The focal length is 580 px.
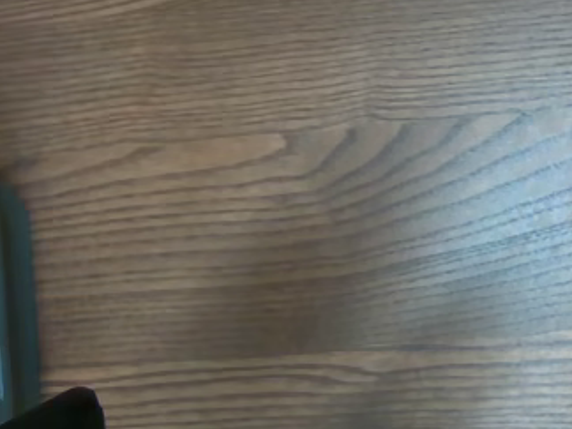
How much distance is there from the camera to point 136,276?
1.130ft

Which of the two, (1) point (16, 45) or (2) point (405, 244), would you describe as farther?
(1) point (16, 45)

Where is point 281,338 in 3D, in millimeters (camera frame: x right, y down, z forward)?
(-1, 68, 321)

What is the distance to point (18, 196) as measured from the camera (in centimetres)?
36.6

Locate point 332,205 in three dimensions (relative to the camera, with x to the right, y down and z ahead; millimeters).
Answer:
(27, -5, 318)

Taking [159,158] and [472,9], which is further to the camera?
[159,158]

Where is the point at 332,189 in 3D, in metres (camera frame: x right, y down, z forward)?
(0.027, -0.014, 0.319)

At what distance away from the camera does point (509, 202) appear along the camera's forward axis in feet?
0.964

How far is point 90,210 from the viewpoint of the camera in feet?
1.163

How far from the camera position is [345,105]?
0.321m

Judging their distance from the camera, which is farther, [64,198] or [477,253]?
[64,198]

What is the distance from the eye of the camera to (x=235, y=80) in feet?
1.109

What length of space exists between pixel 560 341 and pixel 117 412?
24.8cm

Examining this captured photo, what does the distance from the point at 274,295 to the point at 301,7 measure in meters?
0.163

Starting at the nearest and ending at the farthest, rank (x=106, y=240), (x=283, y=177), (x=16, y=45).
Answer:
(x=283, y=177) → (x=106, y=240) → (x=16, y=45)

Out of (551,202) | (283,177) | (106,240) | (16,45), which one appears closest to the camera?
(551,202)

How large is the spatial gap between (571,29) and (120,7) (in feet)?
0.850

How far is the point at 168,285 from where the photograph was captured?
1.113 feet

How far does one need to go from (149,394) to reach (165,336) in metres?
0.033

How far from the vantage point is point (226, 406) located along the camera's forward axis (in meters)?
0.326

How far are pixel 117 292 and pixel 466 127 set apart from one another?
0.712ft

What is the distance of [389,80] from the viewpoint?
12.41 inches

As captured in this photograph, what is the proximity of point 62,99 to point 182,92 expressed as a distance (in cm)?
7.3
